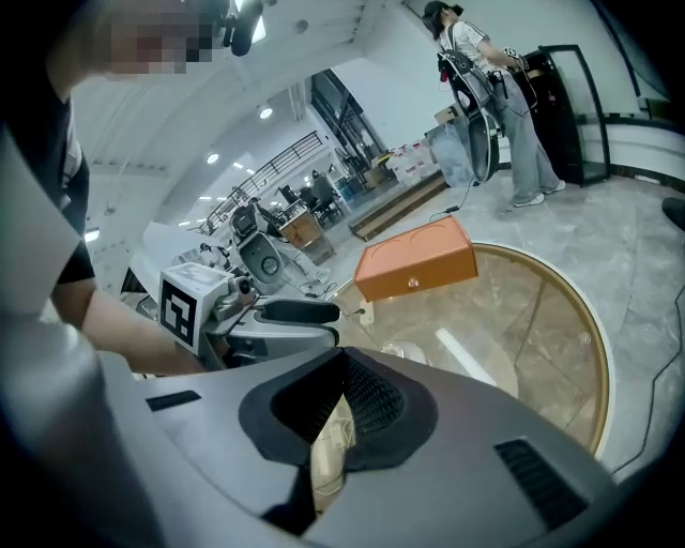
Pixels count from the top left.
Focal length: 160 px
Q: From where the camera stands, is the surface at (468,158) or the surface at (417,163) closer?
A: the surface at (468,158)
Q: Roughly how far is the surface at (334,287) from the surface at (417,163) in the actual scene? No need to be exact.
A: 2.3 m
Q: How far is the surface at (468,158) to the surface at (425,249)? No need to be exact.
A: 1.9 m
Q: Tell me how far into the scene the surface at (431,178) sits, measured from the camera. No need to be exact.
A: 2.2 m
Q: Depth estimate for the surface at (425,249), please. No need to be exact.
A: 0.3 m
Q: Camera distance of the surface at (334,287)? No need to be exact.
A: 1.6 m
Q: Is the surface at (421,289) further away from the camera than the surface at (358,122)? Yes or no?
A: no
